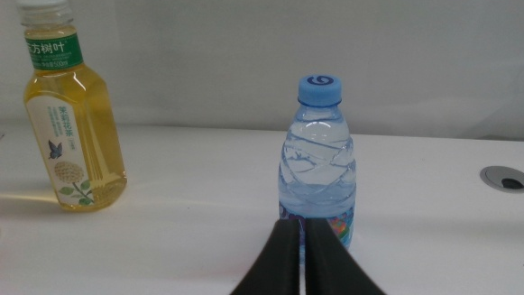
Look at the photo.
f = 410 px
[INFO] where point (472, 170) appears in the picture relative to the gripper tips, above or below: Above.
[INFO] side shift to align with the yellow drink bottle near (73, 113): Left by 19.9 centimeters.
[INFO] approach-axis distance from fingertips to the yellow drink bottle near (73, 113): 25.0 centimeters.
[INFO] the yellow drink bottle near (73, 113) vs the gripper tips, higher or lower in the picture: Higher.
